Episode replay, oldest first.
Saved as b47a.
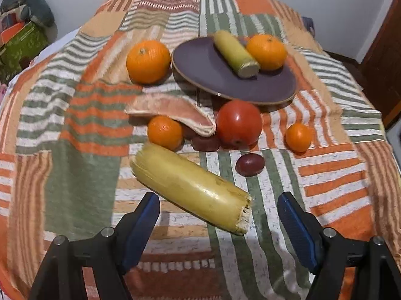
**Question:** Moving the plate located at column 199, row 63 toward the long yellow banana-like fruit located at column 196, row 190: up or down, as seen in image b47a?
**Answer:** down

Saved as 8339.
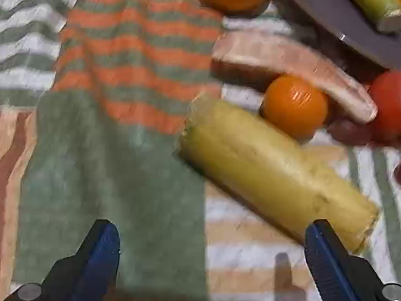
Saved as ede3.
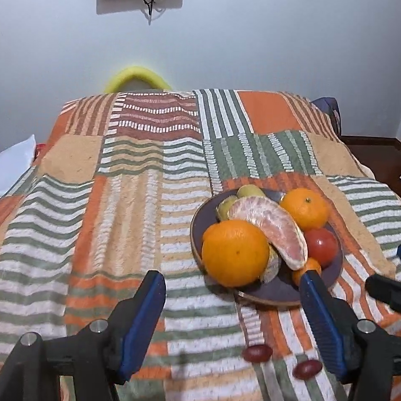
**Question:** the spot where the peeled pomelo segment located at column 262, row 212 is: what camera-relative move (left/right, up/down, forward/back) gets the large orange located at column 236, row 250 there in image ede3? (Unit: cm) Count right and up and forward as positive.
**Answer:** (+2.8, +3.2, +5.8)

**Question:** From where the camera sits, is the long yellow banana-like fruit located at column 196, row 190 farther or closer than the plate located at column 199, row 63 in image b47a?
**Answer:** closer

